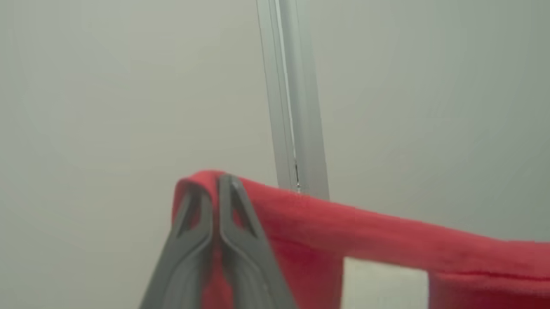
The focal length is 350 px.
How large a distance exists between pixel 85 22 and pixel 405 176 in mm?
442

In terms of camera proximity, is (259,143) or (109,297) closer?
(109,297)

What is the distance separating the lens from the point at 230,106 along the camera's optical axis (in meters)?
0.388

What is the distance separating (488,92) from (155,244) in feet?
1.779

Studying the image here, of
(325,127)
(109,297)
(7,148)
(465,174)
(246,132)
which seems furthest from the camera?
(465,174)

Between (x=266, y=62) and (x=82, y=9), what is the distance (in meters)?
0.208

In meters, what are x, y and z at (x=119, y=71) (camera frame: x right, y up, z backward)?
(-0.156, 0.084, -0.328)

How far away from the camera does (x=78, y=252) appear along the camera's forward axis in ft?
1.018

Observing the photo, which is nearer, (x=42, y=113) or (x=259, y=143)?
(x=42, y=113)

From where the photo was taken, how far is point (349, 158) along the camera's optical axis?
474 millimetres

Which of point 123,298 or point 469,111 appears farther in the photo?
point 469,111

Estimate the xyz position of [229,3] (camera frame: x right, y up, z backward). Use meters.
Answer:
(-0.052, 0.173, -0.387)

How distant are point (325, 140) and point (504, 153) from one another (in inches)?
12.50

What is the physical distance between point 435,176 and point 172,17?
41.6 centimetres

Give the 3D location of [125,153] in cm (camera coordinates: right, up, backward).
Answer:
(-14.9, 0.1, -33.2)

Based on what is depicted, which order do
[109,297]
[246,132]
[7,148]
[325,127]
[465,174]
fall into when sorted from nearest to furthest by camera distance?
[7,148] < [109,297] < [246,132] < [325,127] < [465,174]

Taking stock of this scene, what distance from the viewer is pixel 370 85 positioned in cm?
49.0

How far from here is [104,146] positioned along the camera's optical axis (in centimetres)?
32.2

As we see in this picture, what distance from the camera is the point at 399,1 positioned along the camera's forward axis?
51.3 cm

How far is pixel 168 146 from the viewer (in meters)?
0.353

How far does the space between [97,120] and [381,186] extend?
36.6cm

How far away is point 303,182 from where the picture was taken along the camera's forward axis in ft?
1.456

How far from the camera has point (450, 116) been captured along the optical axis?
54.9 centimetres
